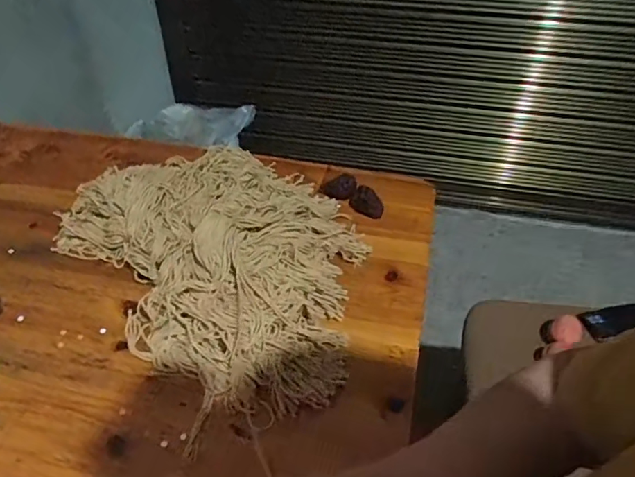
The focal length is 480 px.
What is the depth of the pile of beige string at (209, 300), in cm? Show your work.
Opposite edges: (156, 163), (317, 406)
True span ≈ 30.6 cm
Span in pixels = √((317 − 156)² + (406 − 163)²) = 291 px
Distance from the camera = focal length × true span ÷ span in pixels = 480 × 30.6 ÷ 291 = 50.5 cm
